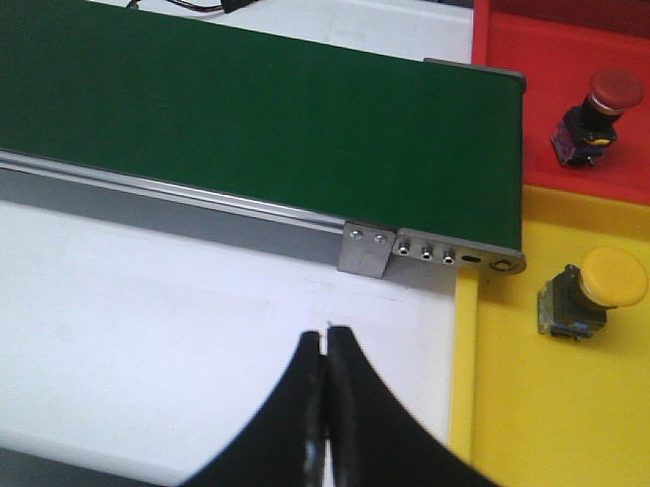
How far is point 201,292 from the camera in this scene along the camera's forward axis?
0.359 m

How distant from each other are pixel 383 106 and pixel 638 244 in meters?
0.228

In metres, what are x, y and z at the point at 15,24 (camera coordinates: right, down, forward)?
(-0.232, -0.157, 0.381)

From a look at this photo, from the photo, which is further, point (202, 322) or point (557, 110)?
point (557, 110)

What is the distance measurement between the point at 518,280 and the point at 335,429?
320mm

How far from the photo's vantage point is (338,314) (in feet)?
1.168

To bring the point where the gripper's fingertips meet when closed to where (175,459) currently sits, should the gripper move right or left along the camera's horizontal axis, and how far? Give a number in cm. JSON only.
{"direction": "left", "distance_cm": 9.2}

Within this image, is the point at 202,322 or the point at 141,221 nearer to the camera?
the point at 202,322

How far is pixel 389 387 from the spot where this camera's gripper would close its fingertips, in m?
0.231

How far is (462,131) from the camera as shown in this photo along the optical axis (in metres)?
0.353

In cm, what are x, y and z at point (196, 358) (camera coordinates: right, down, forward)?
(-8.4, 8.5, 33.5)

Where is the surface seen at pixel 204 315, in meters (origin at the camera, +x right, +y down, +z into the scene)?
(-0.082, 0.058, 0.351)

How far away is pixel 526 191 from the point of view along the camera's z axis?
1.254ft

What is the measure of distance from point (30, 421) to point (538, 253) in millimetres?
368

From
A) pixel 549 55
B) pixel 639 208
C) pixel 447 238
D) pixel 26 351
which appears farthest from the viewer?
pixel 549 55

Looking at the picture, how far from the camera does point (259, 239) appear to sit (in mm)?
382

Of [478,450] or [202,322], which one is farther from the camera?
[202,322]

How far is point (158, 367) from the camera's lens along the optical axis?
33.2 cm

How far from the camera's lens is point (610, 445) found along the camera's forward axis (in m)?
0.317

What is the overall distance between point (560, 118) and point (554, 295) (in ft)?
0.648

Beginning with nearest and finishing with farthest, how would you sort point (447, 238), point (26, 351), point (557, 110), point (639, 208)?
point (447, 238), point (26, 351), point (639, 208), point (557, 110)

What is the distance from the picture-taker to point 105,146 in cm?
33.0

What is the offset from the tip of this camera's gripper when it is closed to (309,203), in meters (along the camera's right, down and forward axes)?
(-0.011, -0.050, 0.202)

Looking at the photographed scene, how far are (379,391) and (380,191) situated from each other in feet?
0.814

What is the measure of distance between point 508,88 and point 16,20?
1.230ft

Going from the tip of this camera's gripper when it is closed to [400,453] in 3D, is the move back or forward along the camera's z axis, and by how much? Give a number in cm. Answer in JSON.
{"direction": "back", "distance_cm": 4.9}

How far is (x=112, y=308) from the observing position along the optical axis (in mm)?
350
